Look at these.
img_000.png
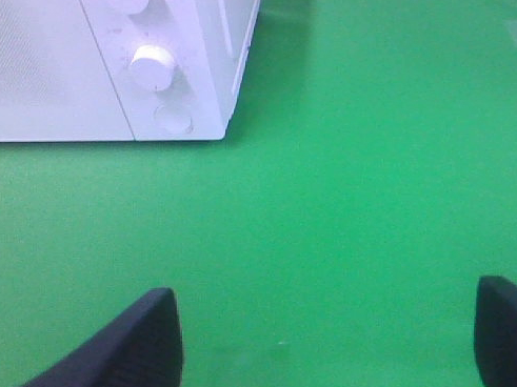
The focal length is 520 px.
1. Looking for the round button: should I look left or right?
left
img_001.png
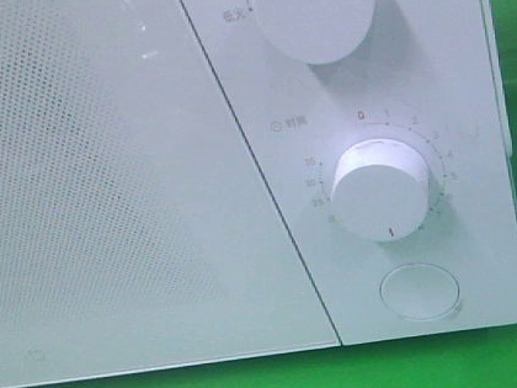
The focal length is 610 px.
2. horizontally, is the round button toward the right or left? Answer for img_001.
right
